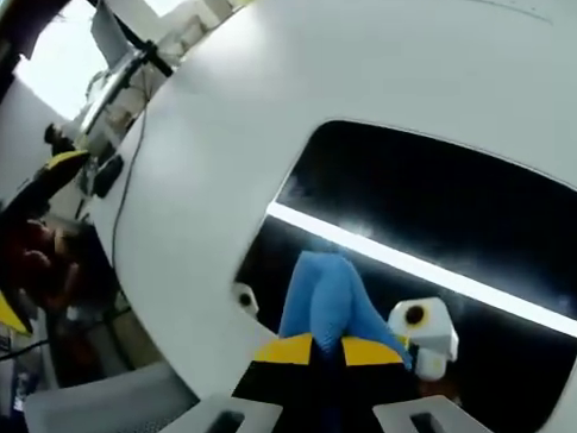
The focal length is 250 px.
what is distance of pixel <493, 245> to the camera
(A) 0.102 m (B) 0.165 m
(A) 0.102 m
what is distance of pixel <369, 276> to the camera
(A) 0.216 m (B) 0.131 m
(B) 0.131 m
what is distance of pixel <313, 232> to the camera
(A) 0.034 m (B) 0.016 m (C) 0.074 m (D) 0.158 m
(D) 0.158 m
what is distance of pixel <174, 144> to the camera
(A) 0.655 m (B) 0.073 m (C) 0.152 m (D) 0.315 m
(D) 0.315 m
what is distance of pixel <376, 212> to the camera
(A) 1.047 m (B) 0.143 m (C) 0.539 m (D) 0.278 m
(B) 0.143 m
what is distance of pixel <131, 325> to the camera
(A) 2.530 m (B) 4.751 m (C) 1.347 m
(C) 1.347 m
